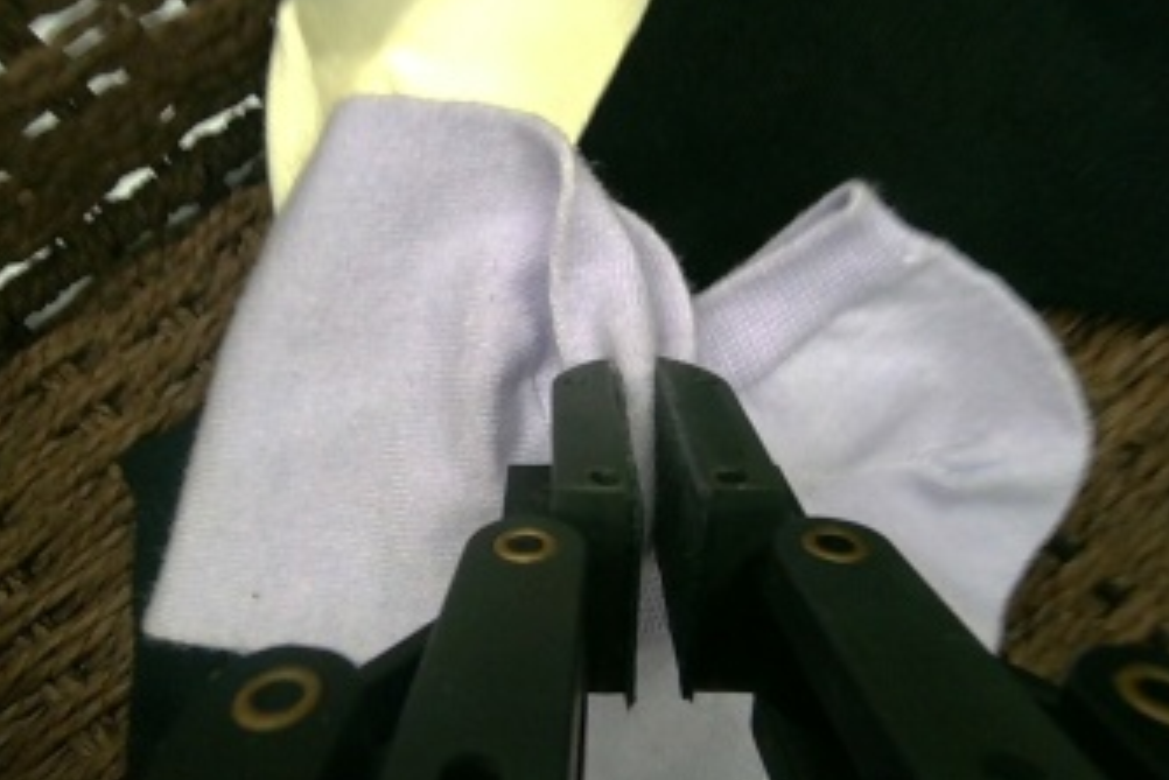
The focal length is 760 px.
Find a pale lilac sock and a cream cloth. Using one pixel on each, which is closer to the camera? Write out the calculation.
Pale lilac sock: pixel (407, 365), depth ≈ 9.8 cm
Cream cloth: pixel (477, 29), depth ≈ 13.8 cm
Compare the depths: 9.8 < 13.8
Answer: pale lilac sock
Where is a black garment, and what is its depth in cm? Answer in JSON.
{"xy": [950, 120], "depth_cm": 12.1}
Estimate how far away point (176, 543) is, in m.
0.10
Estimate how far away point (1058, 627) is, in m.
0.14
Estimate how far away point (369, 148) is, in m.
0.10
